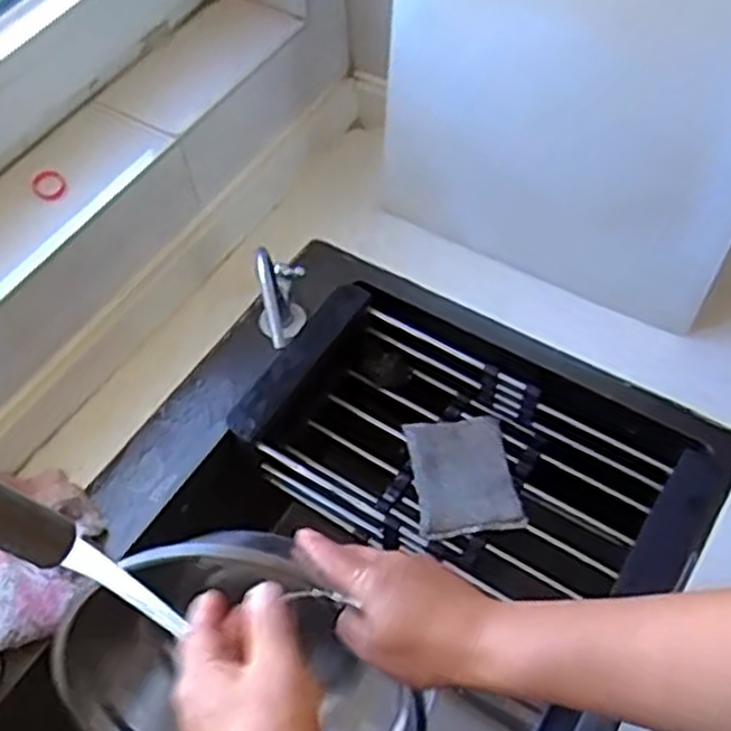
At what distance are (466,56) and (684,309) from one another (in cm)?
29.4

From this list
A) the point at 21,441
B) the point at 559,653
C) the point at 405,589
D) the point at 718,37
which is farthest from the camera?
the point at 21,441

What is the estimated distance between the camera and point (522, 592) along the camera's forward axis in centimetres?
69.9

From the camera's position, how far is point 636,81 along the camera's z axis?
2.155ft

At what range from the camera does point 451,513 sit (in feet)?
2.452

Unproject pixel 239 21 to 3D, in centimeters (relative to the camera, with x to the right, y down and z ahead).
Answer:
(-12.7, -34.2, 83.0)

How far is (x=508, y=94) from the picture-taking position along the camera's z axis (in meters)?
0.713

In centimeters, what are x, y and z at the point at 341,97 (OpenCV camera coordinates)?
(-2.7, -29.4, 91.8)

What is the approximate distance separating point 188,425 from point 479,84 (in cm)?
38.9

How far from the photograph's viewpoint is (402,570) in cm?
49.3

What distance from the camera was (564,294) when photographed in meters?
0.802

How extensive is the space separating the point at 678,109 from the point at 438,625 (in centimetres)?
44.4

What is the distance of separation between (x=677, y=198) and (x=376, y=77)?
0.375 metres

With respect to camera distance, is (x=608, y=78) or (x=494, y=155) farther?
(x=494, y=155)

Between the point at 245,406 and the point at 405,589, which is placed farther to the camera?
the point at 245,406

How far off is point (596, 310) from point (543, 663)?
432 millimetres

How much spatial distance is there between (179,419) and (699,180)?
1.577 feet

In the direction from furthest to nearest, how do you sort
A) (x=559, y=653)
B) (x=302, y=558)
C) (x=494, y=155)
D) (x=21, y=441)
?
(x=494, y=155)
(x=21, y=441)
(x=302, y=558)
(x=559, y=653)

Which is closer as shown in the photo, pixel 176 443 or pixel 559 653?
pixel 559 653

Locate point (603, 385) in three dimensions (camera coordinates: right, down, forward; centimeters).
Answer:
(21.2, 1.9, 73.9)

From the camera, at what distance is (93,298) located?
740 millimetres

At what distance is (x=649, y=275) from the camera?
0.750 m

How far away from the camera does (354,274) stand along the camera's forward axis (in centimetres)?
82.1
